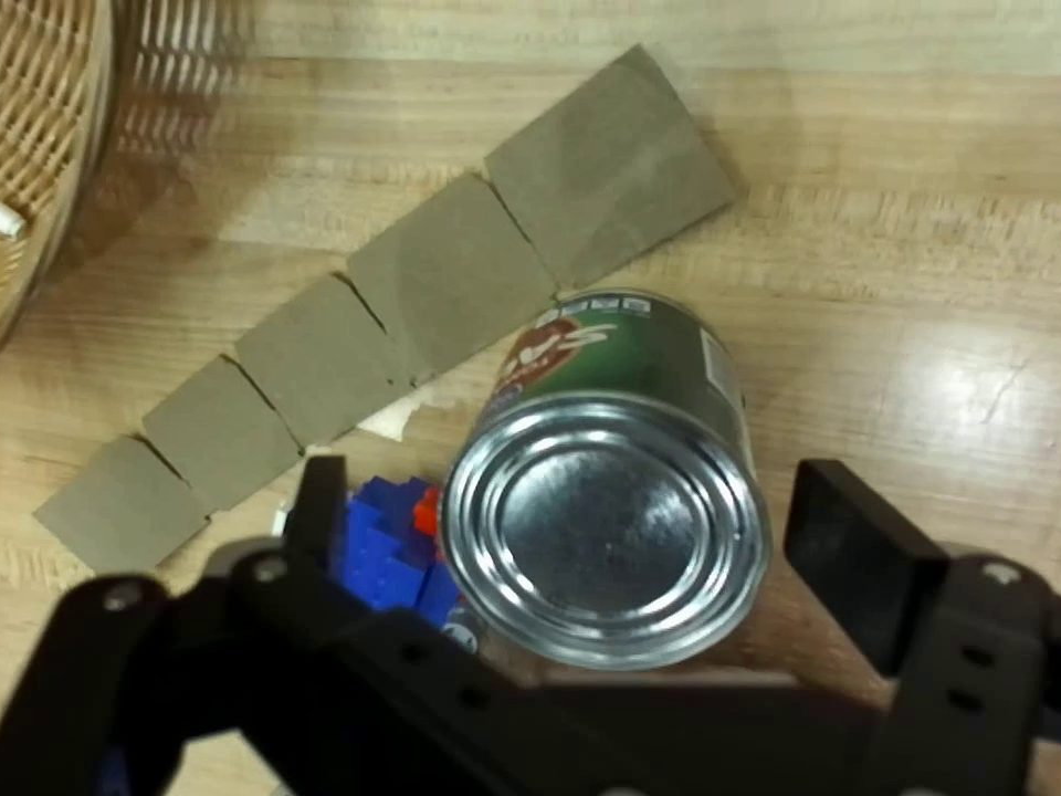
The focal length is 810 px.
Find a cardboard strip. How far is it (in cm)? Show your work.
Location: (609, 178)
Edge pixels: (521, 229), (691, 119)
Apparent span = √((691 - 521)² + (229 - 119)²) = 202 px
Physical span ≈ 4.9 cm
Depth = focal length × physical span / apparent span = 810 × 4.9 / 202 = 19.6 cm
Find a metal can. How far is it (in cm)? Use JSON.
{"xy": [603, 515], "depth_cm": 15.6}
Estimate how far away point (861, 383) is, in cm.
21.4
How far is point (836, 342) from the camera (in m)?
0.211
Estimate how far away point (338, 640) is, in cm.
9.2
